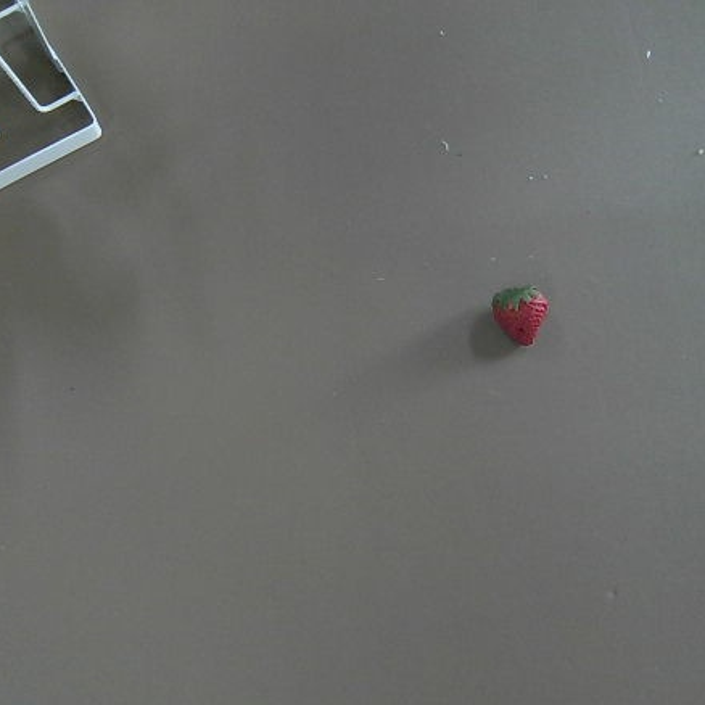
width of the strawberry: 3.0 cm.
